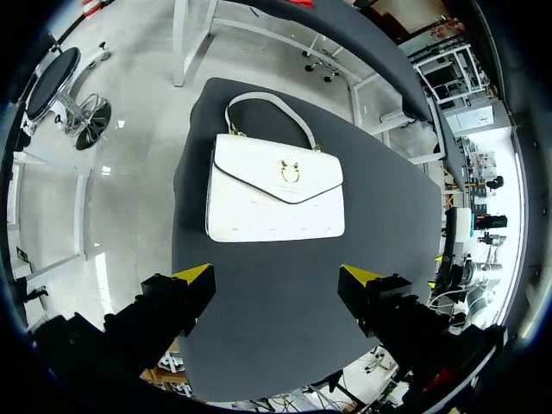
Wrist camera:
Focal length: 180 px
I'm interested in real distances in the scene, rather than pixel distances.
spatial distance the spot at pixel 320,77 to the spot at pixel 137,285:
2144mm
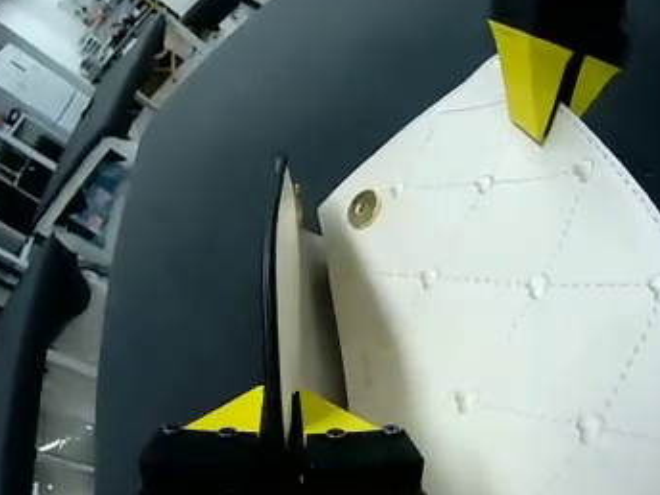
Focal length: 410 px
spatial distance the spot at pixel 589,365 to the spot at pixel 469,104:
119mm
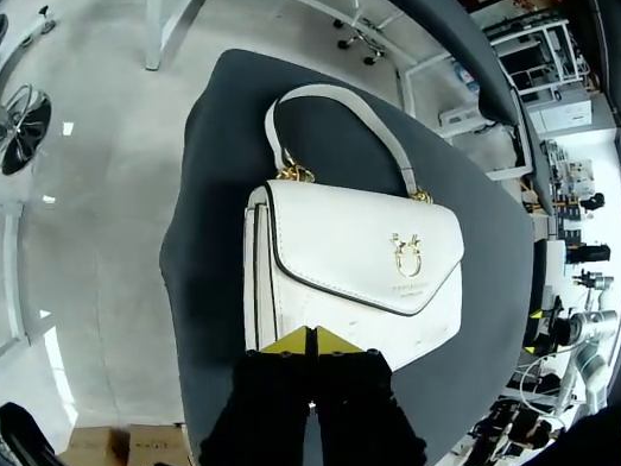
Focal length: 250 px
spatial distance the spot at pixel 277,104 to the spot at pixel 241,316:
159mm
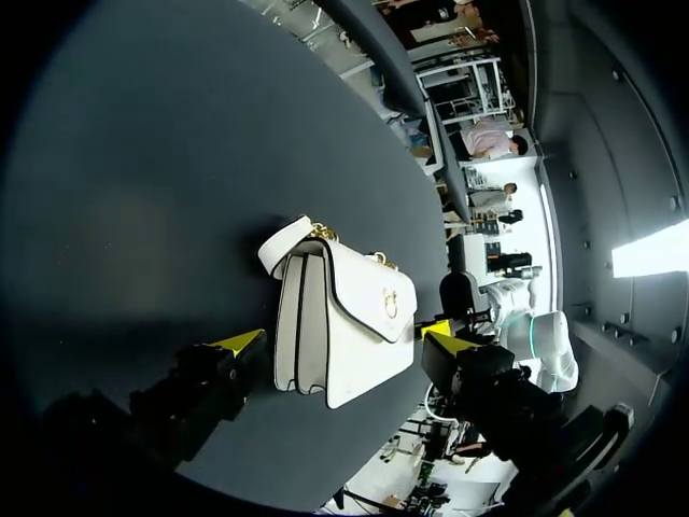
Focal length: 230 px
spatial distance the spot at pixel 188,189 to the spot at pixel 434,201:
770mm
